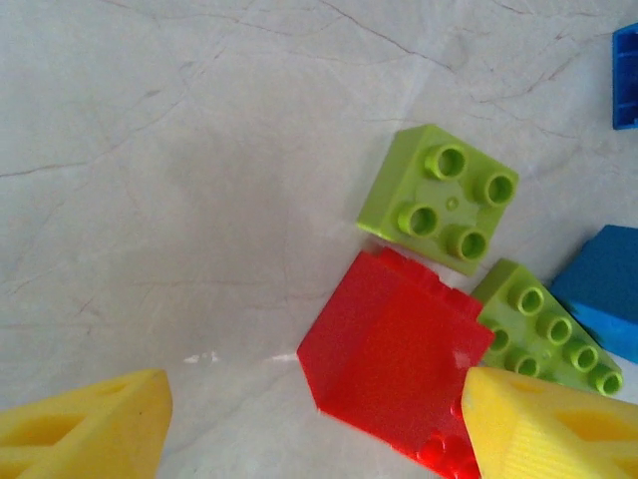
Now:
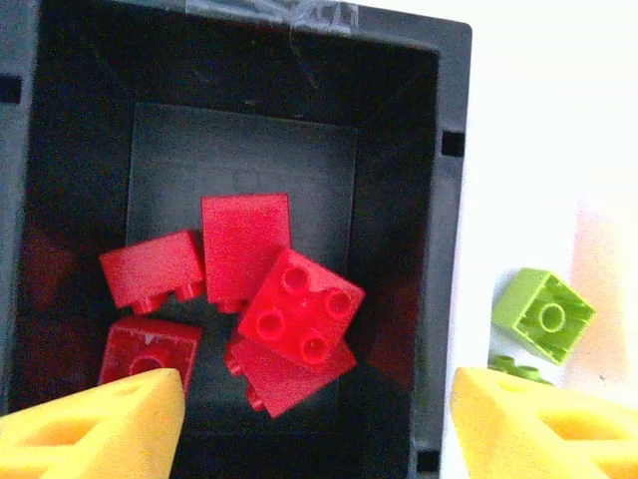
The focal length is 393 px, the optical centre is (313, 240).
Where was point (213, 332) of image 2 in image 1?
out of view
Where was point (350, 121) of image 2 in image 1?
out of view
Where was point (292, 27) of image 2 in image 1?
out of view
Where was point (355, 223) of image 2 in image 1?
out of view
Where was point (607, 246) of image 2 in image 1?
out of view
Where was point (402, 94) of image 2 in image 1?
out of view
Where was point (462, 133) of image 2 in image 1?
out of view
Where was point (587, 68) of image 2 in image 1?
out of view
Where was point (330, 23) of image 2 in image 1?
out of view
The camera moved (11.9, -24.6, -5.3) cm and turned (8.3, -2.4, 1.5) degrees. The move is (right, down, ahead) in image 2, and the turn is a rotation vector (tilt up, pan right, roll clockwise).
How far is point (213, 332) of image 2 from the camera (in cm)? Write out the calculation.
Match in image 1: out of view, so can't triangulate
Depth: about 17.3 cm
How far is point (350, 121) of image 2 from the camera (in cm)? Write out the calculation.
Match in image 1: out of view, so can't triangulate
Depth: about 17.2 cm
